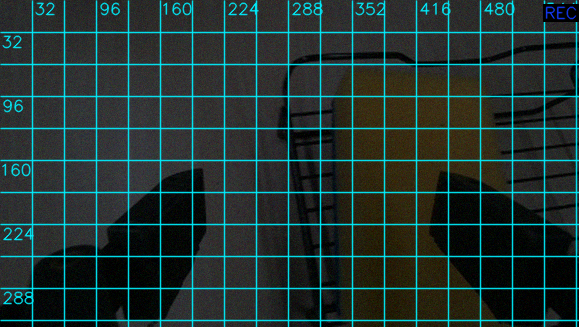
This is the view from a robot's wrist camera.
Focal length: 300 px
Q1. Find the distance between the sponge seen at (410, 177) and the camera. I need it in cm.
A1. 12.5 cm.

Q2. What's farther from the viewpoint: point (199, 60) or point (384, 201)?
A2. Point (199, 60).

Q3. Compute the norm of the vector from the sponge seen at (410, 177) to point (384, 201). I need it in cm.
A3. 1.6 cm.

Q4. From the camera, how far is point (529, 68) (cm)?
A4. 23.5 cm.

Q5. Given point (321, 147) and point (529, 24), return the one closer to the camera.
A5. Point (321, 147).

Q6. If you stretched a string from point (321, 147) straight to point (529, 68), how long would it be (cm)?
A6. 18.7 cm.

